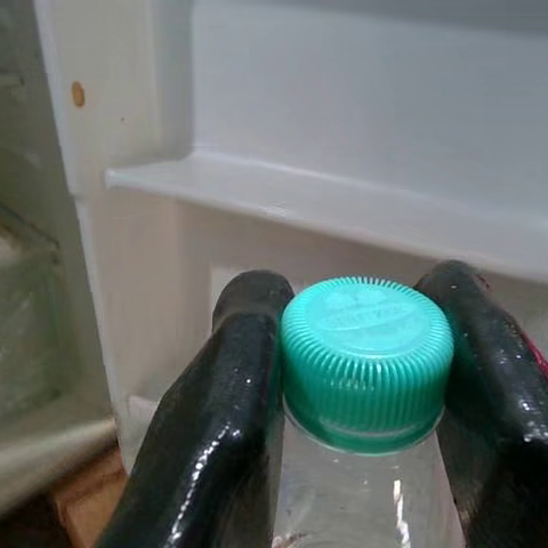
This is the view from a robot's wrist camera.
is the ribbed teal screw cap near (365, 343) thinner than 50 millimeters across Yep
